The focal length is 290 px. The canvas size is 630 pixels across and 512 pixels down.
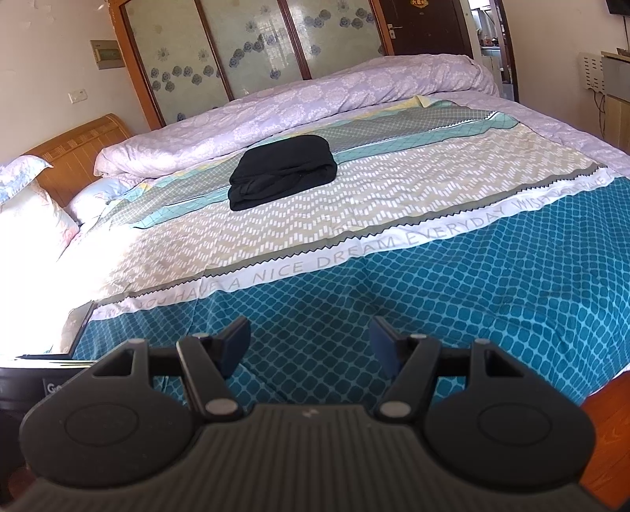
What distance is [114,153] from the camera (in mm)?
1133

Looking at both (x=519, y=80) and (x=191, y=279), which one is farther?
(x=519, y=80)

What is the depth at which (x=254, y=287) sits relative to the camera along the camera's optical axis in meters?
0.337

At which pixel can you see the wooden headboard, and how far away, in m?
[79, 142], 1.217 m

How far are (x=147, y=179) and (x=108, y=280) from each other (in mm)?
907

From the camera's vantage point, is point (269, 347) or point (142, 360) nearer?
point (142, 360)

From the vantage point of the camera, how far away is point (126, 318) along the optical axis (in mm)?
352

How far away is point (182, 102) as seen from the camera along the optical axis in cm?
205.1

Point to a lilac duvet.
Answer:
(315, 106)

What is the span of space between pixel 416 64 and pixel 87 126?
1.871 metres

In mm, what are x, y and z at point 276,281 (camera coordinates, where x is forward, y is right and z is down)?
(336, -41, 30)

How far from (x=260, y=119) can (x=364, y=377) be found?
112.8cm

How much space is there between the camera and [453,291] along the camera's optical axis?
244 millimetres

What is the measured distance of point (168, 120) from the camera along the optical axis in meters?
2.127

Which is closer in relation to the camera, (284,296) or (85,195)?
(284,296)

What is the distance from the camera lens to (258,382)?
217mm

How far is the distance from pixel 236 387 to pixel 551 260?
1.067 ft

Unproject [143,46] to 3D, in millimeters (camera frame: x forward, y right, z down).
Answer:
(1682, -1406, -1734)

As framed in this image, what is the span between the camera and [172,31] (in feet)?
5.403

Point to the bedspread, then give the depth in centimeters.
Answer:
(453, 284), 25.4 centimeters
